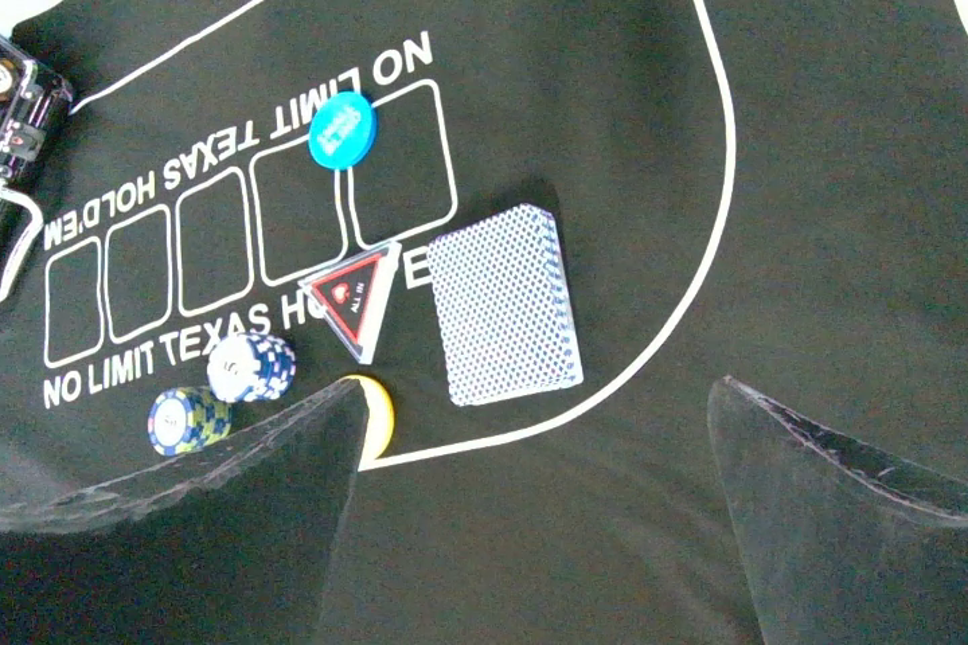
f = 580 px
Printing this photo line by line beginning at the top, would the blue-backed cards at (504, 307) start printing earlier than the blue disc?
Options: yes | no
no
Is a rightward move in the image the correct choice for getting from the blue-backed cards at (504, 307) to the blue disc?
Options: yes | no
no
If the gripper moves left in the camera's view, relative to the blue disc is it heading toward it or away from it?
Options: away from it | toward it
toward it
